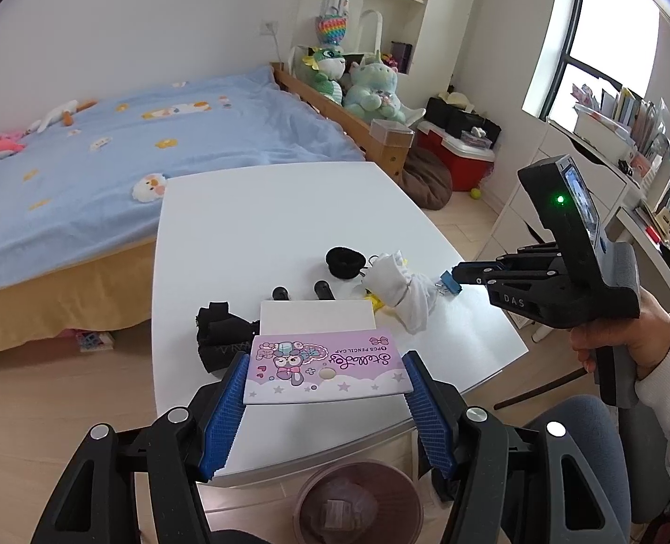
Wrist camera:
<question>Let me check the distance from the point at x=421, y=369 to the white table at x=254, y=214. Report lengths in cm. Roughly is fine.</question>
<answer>Approximately 28 cm.</answer>
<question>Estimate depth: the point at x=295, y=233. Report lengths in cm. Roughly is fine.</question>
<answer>Its depth is about 31 cm.</answer>
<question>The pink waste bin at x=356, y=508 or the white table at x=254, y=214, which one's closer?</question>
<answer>The white table is closest.</answer>
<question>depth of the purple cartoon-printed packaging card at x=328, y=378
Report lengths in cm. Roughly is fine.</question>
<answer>That's 10 cm.</answer>
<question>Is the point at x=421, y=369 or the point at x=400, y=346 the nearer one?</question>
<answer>The point at x=421, y=369, I think.</answer>
